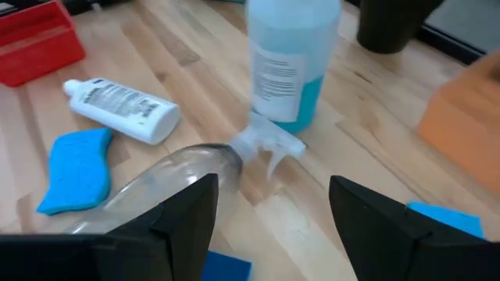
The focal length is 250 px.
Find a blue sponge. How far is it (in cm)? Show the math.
Location: (80, 182)
Opposite edges: (49, 170), (109, 173)
Size in pixels = √((109 − 49)² + (173 − 170)²) = 60 px
True size ≈ 7.2 cm
Depth = focal length × true size / size in pixels = 250 × 7.2 / 60 = 30.0 cm
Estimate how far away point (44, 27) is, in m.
0.457
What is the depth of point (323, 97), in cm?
37.1
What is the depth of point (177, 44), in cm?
45.7
